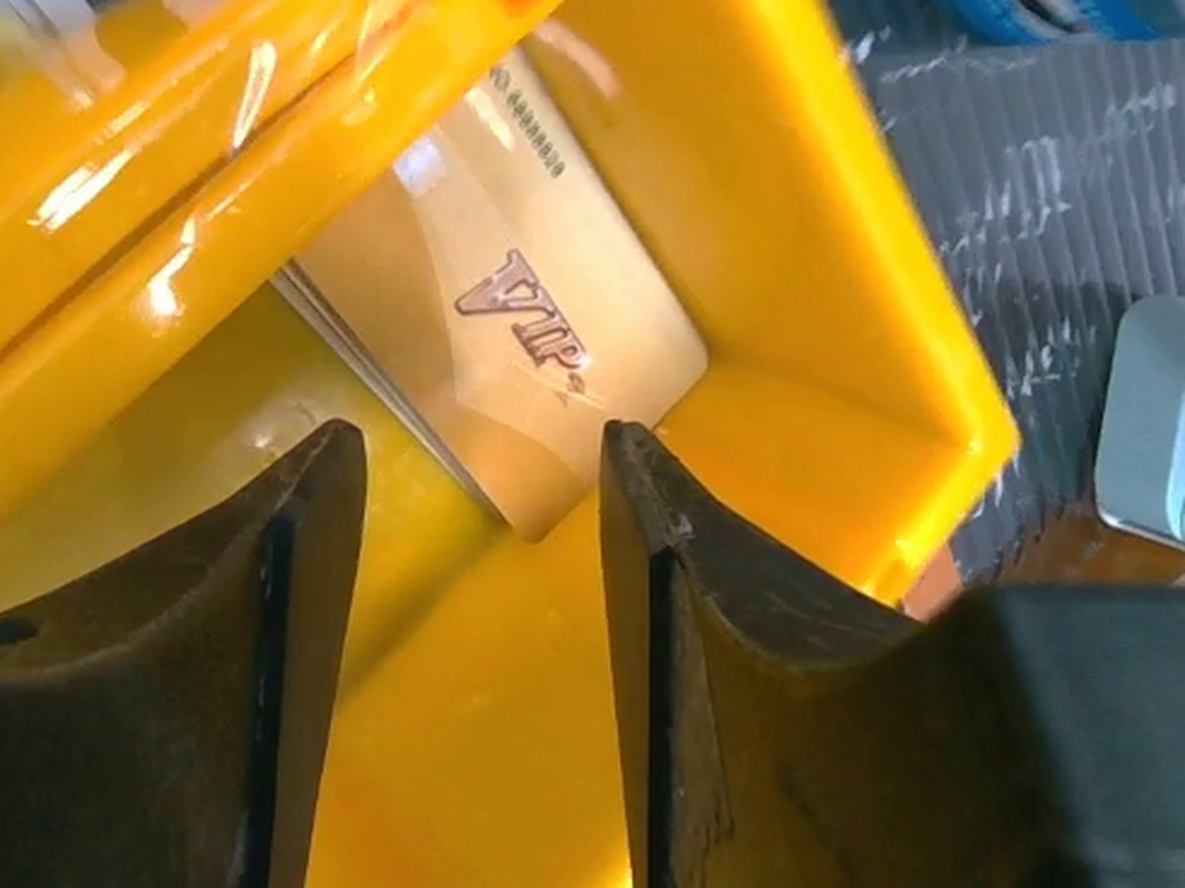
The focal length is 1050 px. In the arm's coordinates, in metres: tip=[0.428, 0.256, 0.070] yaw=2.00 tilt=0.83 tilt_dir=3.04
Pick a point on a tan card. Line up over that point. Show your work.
Tan card: at (481, 290)
Spot straight below the gripper: (359, 377)
Gap right in the image ~ 0.022 m
Gap up in the image ~ 0.014 m
Image right, in the arm's axes = (cos(yaw), sin(yaw)) = (cos(2.00), sin(2.00)) = (-0.416, 0.909)
Image up, in the arm's axes = (-sin(yaw), cos(yaw)) = (-0.909, -0.416)
Move = gap right * image right + gap up * image up = 0.022 * (-0.416, 0.909) + 0.014 * (-0.909, -0.416) = (-0.022, 0.014) m
New position = tip + move = (0.428, 0.256) + (-0.022, 0.014) = (0.406, 0.270) m
Length of the move = sqrt((-0.022)**2 + 0.014**2) = 0.026 m
Lined up before moving (within 0.02 m)? 0.026 >= 0.02, so no
